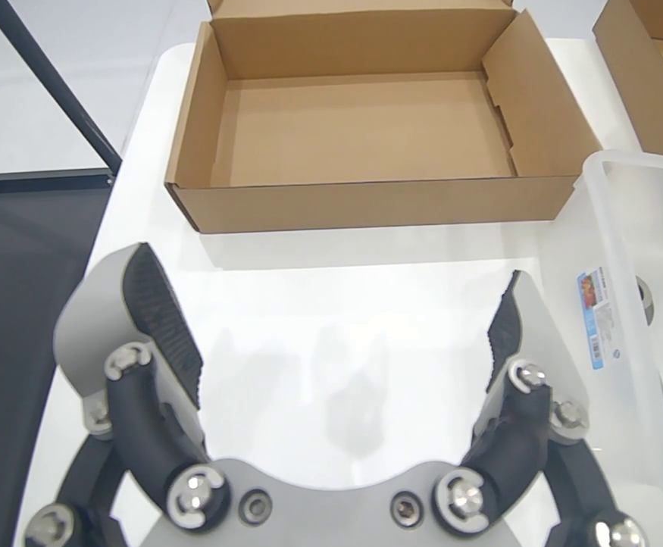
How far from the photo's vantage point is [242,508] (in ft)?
0.206

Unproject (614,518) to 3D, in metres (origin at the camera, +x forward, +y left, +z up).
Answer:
(0.069, -0.054, -0.047)

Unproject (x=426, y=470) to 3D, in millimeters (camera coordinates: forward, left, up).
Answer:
(64, -17, -34)

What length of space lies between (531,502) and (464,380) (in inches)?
3.25

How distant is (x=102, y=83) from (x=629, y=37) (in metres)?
1.411

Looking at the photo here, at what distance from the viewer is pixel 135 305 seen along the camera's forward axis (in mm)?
86

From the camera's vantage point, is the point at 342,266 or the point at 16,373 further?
the point at 16,373

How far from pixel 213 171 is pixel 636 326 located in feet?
1.069

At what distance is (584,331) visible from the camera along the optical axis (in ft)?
0.763

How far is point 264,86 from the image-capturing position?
0.376m

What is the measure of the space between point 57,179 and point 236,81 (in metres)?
0.319

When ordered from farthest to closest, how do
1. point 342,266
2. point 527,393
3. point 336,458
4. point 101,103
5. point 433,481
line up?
point 101,103, point 342,266, point 336,458, point 527,393, point 433,481

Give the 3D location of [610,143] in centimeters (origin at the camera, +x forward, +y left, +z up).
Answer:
(35.5, -27.7, 12.9)

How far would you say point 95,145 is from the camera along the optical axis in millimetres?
450

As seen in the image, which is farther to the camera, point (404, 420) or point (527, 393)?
point (404, 420)

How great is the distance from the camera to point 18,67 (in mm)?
1198

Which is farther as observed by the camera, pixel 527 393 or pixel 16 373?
pixel 16 373

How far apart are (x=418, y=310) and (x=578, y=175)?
0.151 meters

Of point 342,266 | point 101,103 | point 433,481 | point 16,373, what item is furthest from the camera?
point 101,103

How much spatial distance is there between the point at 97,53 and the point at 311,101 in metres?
1.354

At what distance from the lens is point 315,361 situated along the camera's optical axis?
26.6cm

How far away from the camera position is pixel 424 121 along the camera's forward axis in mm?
364

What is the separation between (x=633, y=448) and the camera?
178 mm
